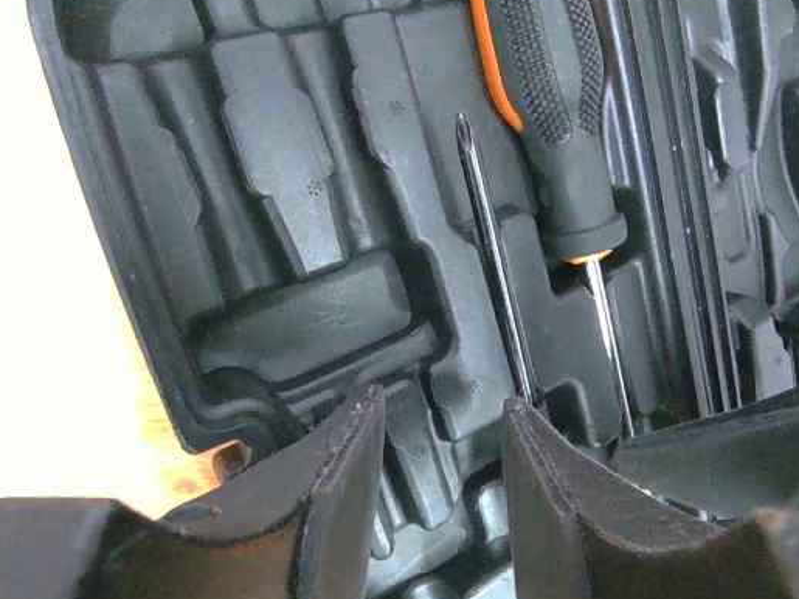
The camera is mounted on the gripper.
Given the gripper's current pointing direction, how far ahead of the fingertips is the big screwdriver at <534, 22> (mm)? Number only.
70
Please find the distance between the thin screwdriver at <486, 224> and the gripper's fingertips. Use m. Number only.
0.048
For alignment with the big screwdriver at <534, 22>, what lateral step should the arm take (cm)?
2.2 right
